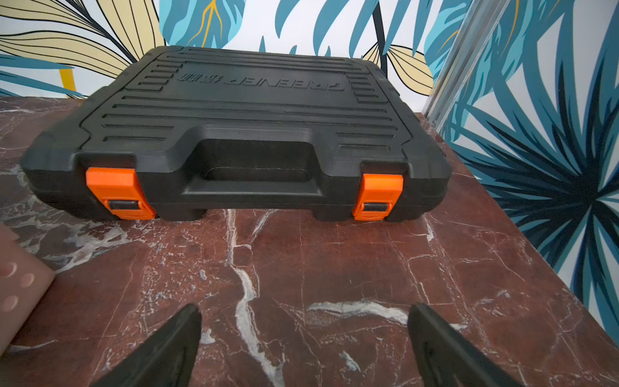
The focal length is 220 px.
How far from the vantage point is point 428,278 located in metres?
0.205

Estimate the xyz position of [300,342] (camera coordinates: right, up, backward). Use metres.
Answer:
(-0.002, -0.106, -0.162)

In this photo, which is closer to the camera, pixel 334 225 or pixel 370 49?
pixel 334 225

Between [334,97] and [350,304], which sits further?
[334,97]

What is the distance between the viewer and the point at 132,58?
36.6cm

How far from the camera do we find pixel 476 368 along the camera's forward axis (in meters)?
0.061

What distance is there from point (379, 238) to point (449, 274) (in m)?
0.070

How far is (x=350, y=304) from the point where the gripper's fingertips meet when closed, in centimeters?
10.4

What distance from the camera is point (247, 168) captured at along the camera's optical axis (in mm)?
217

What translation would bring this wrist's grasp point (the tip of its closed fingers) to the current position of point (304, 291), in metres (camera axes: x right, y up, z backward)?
(-0.001, -0.031, -0.092)

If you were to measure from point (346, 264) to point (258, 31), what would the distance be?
0.361m

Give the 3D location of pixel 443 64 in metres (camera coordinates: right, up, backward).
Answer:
(0.258, 0.218, -0.403)

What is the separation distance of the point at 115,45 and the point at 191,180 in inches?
13.34

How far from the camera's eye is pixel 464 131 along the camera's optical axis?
39.6cm

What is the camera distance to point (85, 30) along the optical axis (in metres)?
0.336

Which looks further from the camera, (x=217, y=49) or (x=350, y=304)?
(x=217, y=49)

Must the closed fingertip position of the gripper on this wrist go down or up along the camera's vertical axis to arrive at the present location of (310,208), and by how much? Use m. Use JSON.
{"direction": "up", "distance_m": 0.035}

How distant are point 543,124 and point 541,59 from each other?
0.078m

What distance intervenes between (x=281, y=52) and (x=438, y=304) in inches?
15.72

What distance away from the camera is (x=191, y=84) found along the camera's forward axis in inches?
10.25

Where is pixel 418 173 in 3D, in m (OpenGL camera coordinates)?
(0.101, 0.014, -0.192)

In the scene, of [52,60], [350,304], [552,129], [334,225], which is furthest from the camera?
[52,60]

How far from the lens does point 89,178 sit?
171mm

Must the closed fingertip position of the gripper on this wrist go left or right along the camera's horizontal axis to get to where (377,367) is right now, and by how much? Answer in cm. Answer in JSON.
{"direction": "right", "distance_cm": 5.2}

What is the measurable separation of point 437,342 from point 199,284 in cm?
17.6

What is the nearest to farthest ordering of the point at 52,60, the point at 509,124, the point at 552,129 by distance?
the point at 552,129 < the point at 509,124 < the point at 52,60

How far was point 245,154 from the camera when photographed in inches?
8.21
